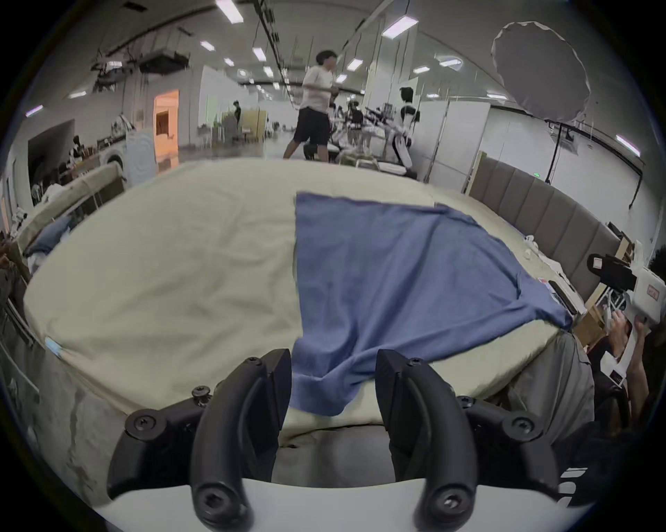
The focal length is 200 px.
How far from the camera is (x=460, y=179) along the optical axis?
2405 millimetres

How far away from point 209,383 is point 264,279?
137mm

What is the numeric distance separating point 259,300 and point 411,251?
0.261 metres

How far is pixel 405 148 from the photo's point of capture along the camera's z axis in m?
2.330

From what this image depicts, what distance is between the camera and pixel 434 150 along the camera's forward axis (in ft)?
9.544

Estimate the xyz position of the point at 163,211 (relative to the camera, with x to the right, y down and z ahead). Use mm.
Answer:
(-406, -133, 344)

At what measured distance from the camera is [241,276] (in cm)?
23.2

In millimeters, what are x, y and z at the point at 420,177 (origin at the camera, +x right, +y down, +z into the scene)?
(1742, -1779, 3427)

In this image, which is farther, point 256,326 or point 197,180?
point 197,180

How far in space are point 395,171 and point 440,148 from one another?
137.6cm

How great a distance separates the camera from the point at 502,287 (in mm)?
311

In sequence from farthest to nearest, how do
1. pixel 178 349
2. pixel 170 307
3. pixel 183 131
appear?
1. pixel 183 131
2. pixel 170 307
3. pixel 178 349

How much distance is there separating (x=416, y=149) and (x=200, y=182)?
4259mm

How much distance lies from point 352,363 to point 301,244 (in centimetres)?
19.5

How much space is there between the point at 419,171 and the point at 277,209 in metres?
4.005

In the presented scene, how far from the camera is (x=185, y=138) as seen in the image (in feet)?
14.554

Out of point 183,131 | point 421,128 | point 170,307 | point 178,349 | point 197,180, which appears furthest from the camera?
point 183,131

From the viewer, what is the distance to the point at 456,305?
0.256 m

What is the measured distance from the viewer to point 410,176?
245.0 cm

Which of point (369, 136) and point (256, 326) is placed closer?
point (256, 326)

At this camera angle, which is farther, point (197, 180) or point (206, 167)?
point (206, 167)

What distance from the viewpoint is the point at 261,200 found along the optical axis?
0.432m

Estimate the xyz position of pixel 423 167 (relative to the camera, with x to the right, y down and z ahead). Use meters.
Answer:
(1.773, -1.966, 3.298)
